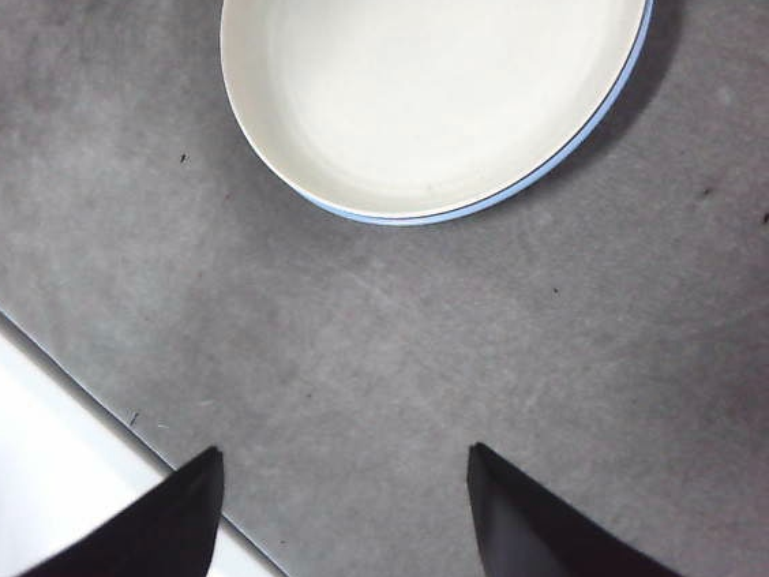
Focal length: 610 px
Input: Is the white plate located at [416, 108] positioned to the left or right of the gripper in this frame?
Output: Looks like right.
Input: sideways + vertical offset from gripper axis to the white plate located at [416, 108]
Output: You'd move 3.6cm right and 5.9cm up.
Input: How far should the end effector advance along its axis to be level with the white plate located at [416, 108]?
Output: I'd say 22.5cm.
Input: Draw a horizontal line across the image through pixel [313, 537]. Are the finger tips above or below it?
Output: The finger tips appear above pixel [313, 537] in the image.
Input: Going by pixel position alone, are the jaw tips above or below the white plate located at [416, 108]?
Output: In the 2D image, the jaw tips are below the white plate located at [416, 108].
